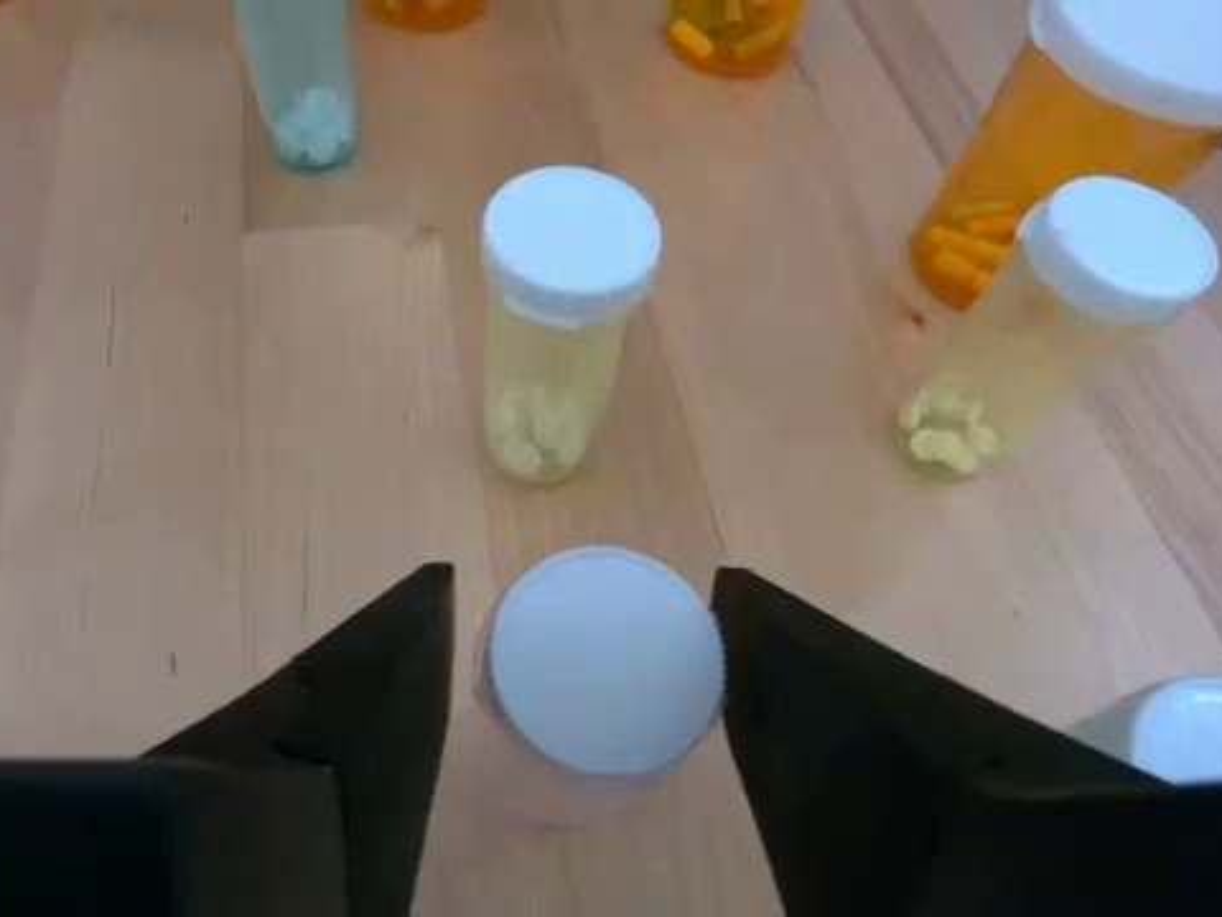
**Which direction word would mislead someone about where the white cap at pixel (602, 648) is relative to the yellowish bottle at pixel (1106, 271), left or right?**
Right.

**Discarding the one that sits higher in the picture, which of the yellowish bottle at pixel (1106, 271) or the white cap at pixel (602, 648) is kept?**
The white cap.

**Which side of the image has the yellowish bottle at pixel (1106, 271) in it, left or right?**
Right.

